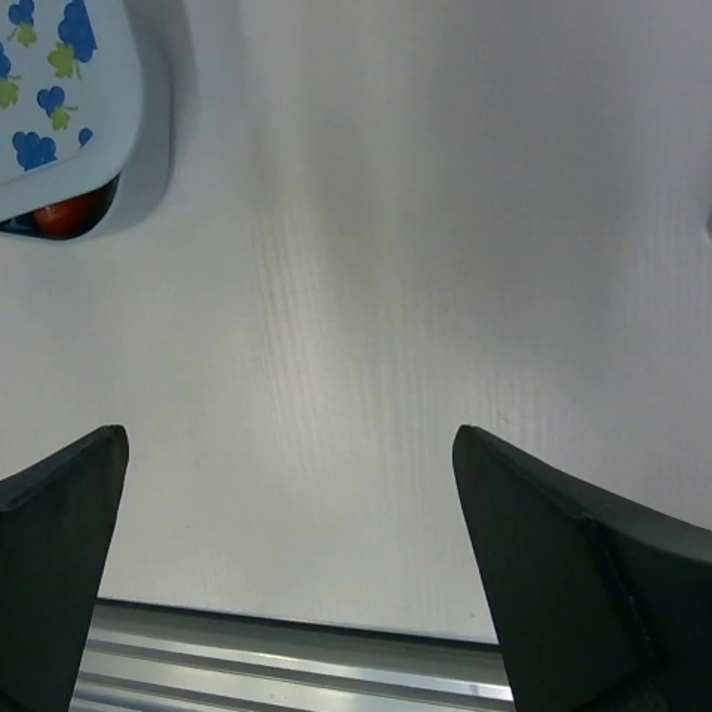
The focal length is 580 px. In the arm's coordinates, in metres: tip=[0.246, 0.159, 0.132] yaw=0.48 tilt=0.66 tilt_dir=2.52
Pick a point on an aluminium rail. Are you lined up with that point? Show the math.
Aluminium rail: at (304, 653)
Going straight down, the gripper lands at: (381, 333)
Offset right in the picture ~ -0.039 m
Offset up in the picture ~ -0.192 m
Picture right, in the arm's axes = (cos(yaw), sin(yaw)) = (cos(0.48), sin(0.48)) = (0.887, 0.462)
Picture up, in the arm's axes = (-sin(yaw), cos(yaw)) = (-0.462, 0.887)
Move = offset right * picture right + offset up * picture up = -0.039 * (0.887, 0.462) + (-0.192) * (-0.462, 0.887) = (0.054, -0.188) m
New position = tip + move = (0.246, 0.159) + (0.054, -0.188) = (0.300, -0.029) m
Distance to move = sqrt(0.054**2 + (-0.188)**2) = 0.196 m
Lined up (within 0.02 m)? 0.196 >= 0.02, so no
